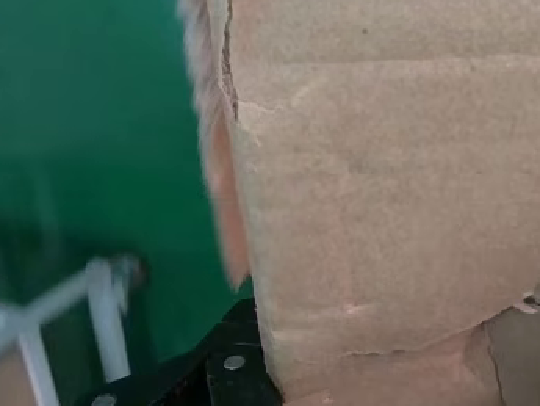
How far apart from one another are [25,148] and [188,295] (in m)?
0.553

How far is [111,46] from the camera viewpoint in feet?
5.129

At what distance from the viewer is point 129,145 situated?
167.2 cm

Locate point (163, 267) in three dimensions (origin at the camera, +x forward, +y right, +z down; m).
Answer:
(1.809, -0.266, 0.169)

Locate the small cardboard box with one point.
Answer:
[443, 232]

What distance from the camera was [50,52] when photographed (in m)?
1.661

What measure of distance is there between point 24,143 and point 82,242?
288 mm

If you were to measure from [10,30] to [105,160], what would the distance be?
35.3 centimetres

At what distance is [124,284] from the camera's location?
1.774m

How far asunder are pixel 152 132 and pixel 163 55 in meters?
0.189

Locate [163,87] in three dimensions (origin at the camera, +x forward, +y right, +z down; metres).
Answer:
(1.549, -0.221, -0.247)

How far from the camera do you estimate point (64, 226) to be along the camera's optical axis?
191.8cm

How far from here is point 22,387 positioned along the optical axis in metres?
1.463

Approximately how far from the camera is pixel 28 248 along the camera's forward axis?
2.046m

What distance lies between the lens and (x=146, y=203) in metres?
1.733
